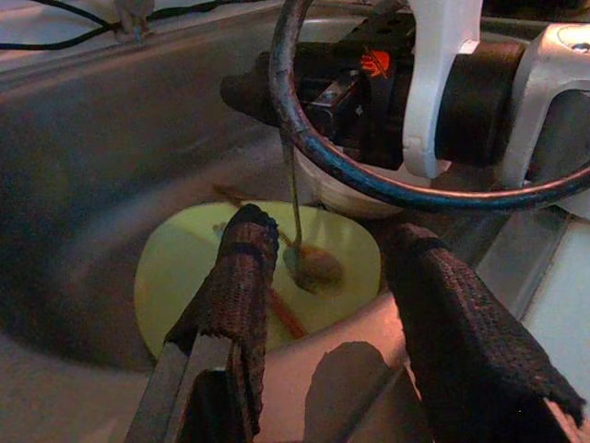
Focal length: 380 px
Is it the point at (150,427) or the point at (502,233) that's closer to the camera? Return JSON. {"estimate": "point at (150,427)"}
what depth is the point at (247,249) at
Use cm. Return JSON. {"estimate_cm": 8.3}
Pick the nearer of the point at (571,232) and the point at (137,74). Return JSON. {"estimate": "point at (571,232)"}
Quick one: depth of the point at (182,65)? Use cm. Return JSON. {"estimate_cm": 40.9}
